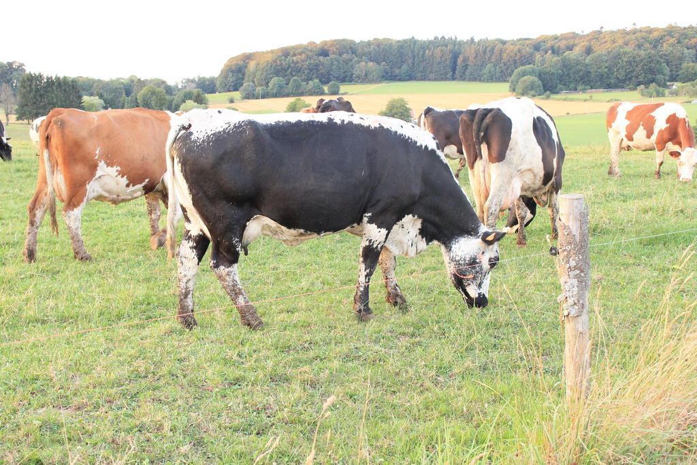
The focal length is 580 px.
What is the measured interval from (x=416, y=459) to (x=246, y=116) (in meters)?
3.48

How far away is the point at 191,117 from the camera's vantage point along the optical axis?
548 cm

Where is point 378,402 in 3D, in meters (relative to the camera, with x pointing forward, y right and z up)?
(4.20, 0.22, -1.23)

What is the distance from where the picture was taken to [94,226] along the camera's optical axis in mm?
10133

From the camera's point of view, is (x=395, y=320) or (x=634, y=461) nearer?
(x=634, y=461)

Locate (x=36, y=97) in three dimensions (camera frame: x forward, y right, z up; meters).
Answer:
(58.09, -31.36, 13.61)

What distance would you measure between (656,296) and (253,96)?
191 feet

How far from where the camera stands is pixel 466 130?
8383 millimetres

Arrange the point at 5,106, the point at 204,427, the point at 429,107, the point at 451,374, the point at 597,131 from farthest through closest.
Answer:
1. the point at 5,106
2. the point at 597,131
3. the point at 429,107
4. the point at 451,374
5. the point at 204,427

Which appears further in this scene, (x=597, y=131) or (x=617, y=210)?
(x=597, y=131)

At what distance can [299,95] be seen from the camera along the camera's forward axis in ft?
195

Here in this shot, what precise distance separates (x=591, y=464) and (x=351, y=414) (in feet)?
5.14

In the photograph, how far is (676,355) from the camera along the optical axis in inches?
156

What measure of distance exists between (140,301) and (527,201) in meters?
5.83

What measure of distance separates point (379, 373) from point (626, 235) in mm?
5647

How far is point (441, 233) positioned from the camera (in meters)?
6.10

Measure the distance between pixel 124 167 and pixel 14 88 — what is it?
77.9 metres

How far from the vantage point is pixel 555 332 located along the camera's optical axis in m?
5.40

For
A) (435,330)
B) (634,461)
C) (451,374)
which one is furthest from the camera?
(435,330)

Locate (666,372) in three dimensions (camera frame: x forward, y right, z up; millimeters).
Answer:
(3627, 1992, -880)

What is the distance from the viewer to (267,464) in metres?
3.46

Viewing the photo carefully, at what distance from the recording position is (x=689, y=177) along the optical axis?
1362 cm

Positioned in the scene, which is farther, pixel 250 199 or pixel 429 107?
pixel 429 107
